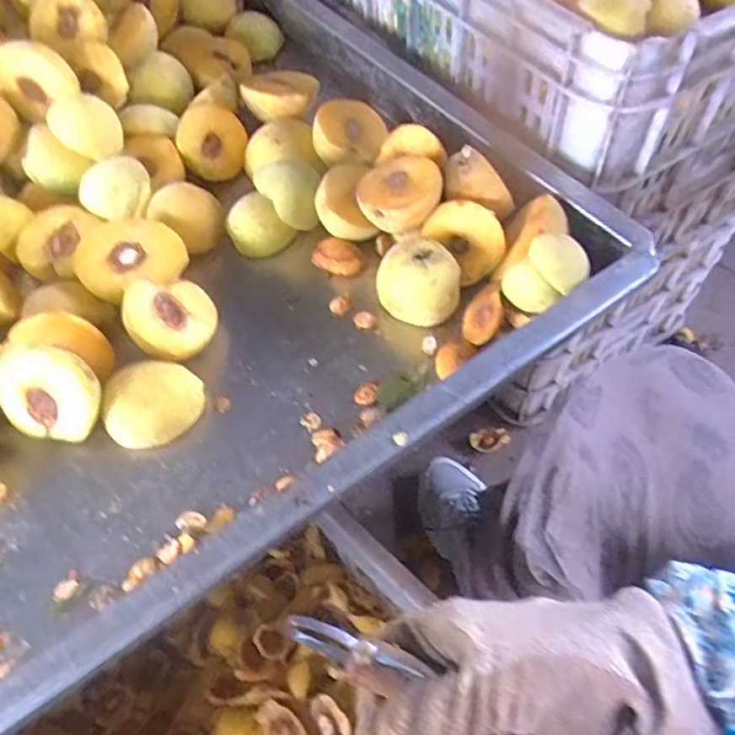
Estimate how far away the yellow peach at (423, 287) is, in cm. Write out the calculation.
Opposite edges: (419, 235), (419, 327)
Physical size ~ 7.0 cm
Size in pixels = 327 - 235 = 92 px
Focal length ~ 620 px
Depth = focal length * physical size / size in pixels = 620 * 7.0 / 92 = 47.2 cm
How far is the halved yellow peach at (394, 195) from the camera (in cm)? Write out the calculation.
Opposite edges: (355, 195), (441, 195)
Physical size ~ 6.8 cm
Size in pixels = 441 - 355 = 86 px
Depth = focal length * physical size / size in pixels = 620 * 6.8 / 86 = 49.0 cm
